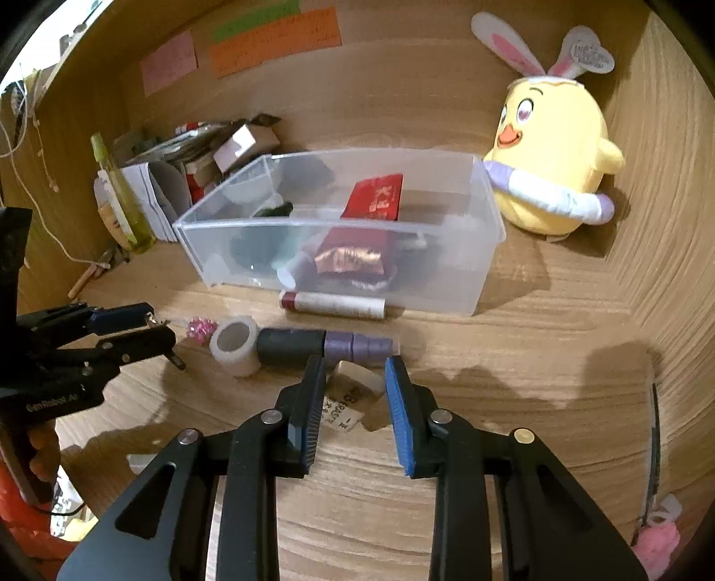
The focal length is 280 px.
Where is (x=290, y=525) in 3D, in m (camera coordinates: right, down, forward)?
(-0.033, 0.123, 0.108)

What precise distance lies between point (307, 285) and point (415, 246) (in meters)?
0.098

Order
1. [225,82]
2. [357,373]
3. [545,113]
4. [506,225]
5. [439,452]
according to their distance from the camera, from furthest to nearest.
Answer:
[225,82], [506,225], [545,113], [357,373], [439,452]

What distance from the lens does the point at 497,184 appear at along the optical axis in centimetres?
21.0

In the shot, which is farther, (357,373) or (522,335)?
(522,335)

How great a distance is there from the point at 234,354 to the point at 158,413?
0.297 feet

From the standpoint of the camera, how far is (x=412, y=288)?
18.8cm

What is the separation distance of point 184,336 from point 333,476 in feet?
0.583

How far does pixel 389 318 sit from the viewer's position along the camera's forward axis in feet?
0.664

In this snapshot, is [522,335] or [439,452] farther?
[522,335]

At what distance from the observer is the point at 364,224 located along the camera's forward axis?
6.24 inches

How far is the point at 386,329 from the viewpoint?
0.196 metres

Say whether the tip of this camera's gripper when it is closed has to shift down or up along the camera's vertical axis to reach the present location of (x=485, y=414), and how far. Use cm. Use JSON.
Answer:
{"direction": "down", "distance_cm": 3.3}

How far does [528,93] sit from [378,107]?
0.202 meters

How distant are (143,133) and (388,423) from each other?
65.0 cm

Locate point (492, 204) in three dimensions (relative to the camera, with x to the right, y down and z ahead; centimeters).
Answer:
(9.6, -6.4, 16.4)

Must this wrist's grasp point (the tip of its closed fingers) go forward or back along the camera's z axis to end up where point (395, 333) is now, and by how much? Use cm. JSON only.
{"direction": "forward", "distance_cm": 6.3}

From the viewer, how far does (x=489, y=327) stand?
18.3 cm

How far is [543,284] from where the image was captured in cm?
20.3

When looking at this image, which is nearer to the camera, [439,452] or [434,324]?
[439,452]

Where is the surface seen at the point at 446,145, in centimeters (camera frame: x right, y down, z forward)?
(13.0, -20.8, 32.2)

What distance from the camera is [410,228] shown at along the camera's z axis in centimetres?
15.2

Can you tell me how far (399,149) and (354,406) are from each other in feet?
0.830

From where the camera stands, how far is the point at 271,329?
0.176 meters

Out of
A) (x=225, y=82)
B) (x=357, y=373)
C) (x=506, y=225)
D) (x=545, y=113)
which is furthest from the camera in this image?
(x=225, y=82)

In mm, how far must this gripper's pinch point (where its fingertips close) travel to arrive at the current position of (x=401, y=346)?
64

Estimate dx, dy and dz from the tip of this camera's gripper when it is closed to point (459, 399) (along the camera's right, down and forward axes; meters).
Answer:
(0.064, 0.026, 0.021)
